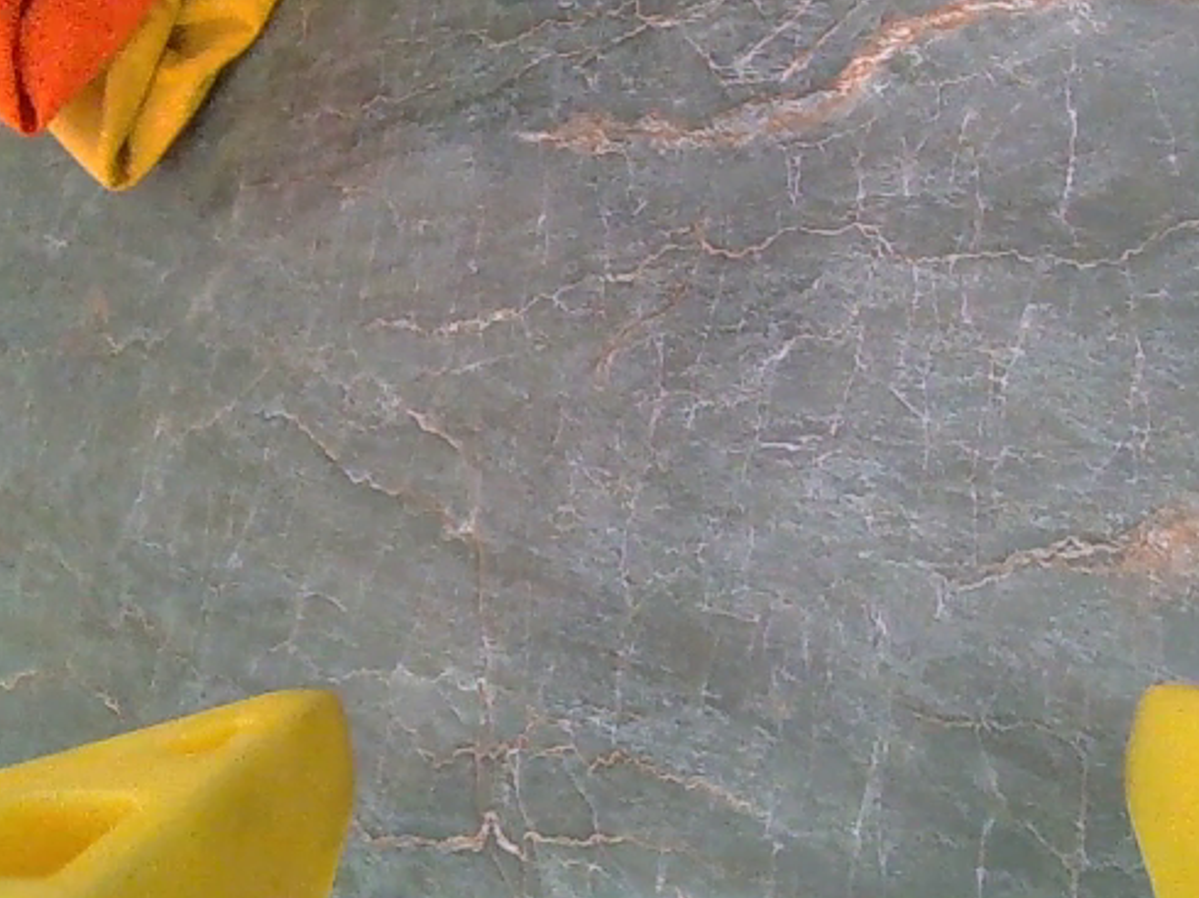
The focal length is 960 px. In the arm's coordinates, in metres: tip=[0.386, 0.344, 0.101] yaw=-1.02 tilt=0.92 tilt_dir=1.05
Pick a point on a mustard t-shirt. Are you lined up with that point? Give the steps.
Mustard t-shirt: pixel (187, 15)
Where the gripper would land if it went straight down: (992, 716)
Error right in the picture ≈ -0.261 m
Error up in the picture ≈ 0.232 m
Picture right, in the arm's axes = (cos(yaw), sin(yaw)) = (cos(-1.02), sin(-1.02)) = (0.523, -0.852)
Picture up, in the arm's axes = (-sin(yaw), cos(yaw)) = (0.852, 0.523)
Move = error right * picture right + error up * picture up = -0.261 * (0.523, -0.852) + 0.232 * (0.852, 0.523) = (0.061, 0.344) m
Target = tip + move = (0.386, 0.344) + (0.061, 0.344) = (0.447, 0.688) m
Distance to move = sqrt(0.061^2 + 0.344^2) = 0.349 m
Lined up (within 0.02 m)? 0.349 >= 0.02, so no
